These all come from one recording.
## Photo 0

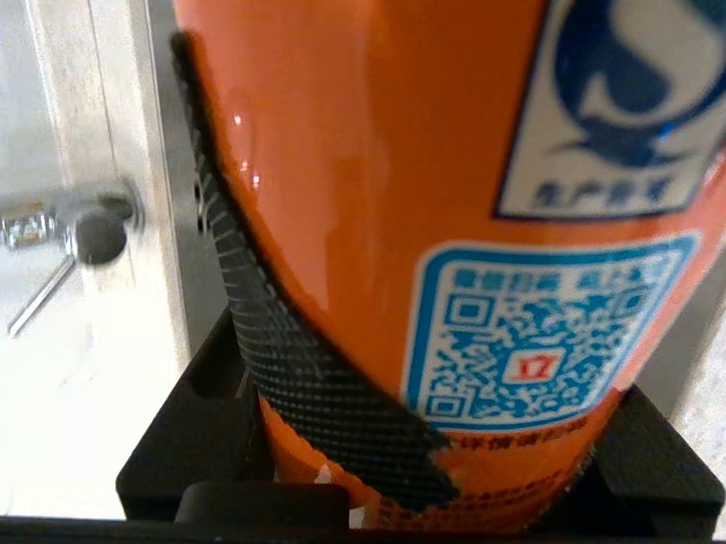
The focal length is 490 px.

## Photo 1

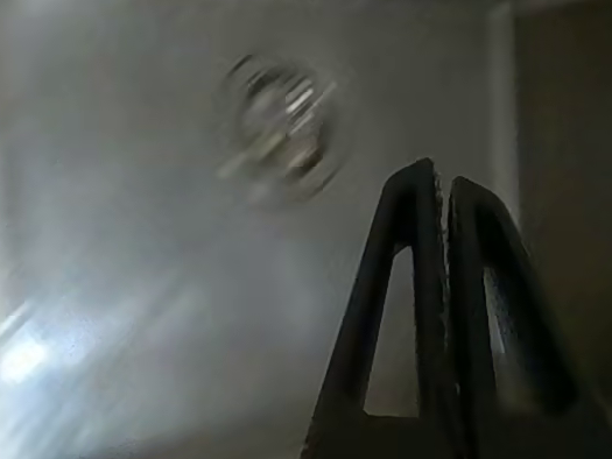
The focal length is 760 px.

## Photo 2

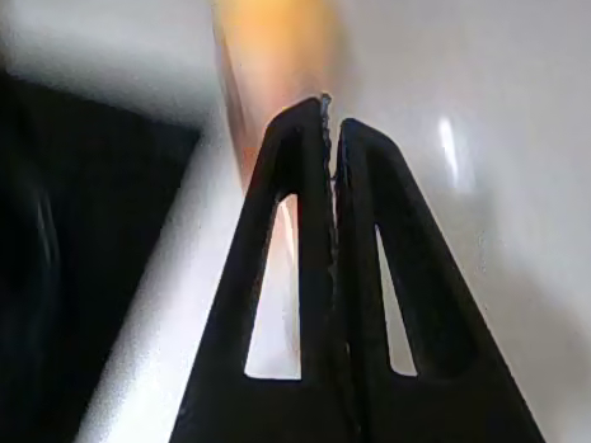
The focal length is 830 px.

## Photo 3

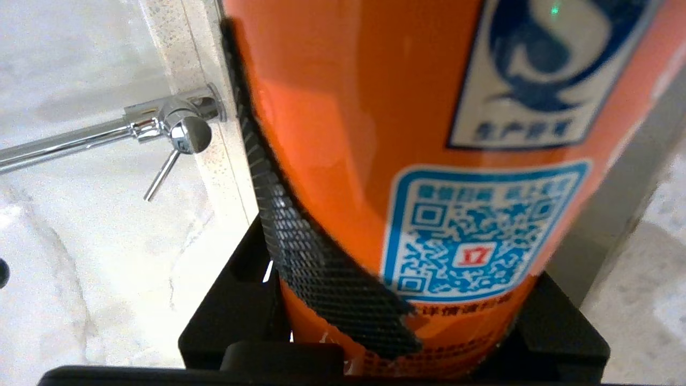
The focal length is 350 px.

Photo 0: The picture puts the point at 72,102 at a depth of 0.436 meters.
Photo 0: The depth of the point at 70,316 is 0.501 meters.
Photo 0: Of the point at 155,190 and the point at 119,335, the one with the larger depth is the point at 119,335.
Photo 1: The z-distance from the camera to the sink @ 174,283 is 0.528 meters.
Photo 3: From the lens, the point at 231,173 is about 0.564 meters away.
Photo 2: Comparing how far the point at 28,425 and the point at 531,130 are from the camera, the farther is the point at 531,130.
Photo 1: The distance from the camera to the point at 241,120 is 0.557 meters.
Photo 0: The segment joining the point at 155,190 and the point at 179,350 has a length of 0.165 meters.
